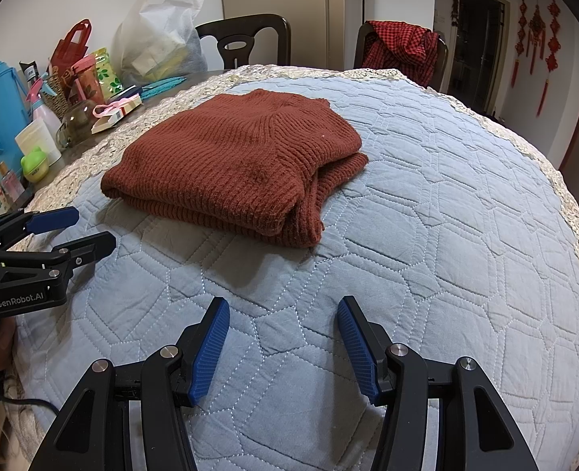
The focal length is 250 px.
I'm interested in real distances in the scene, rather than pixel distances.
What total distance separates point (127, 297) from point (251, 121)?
6.27 inches

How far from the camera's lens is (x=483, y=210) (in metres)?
0.170

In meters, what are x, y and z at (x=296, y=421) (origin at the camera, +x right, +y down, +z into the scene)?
(0.004, 0.080, 0.084)

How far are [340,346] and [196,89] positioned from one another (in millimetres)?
537

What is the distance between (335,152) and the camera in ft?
0.519

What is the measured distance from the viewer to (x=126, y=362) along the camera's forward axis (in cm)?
9.7

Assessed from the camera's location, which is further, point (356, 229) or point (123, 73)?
point (123, 73)

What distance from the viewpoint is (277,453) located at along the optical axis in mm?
74

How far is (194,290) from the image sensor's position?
0.128 meters

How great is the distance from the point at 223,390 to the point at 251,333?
32mm

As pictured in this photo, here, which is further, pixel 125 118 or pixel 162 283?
pixel 125 118

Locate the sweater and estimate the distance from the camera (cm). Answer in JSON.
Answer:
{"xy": [236, 164], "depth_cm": 13.9}

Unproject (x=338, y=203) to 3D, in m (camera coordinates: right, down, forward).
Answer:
(0.035, -0.023, 0.172)

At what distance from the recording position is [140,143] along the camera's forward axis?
0.164 meters

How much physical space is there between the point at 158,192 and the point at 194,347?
0.337 ft

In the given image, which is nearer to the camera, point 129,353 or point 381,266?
point 129,353

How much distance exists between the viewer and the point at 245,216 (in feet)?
0.393

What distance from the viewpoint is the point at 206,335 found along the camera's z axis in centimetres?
8.7
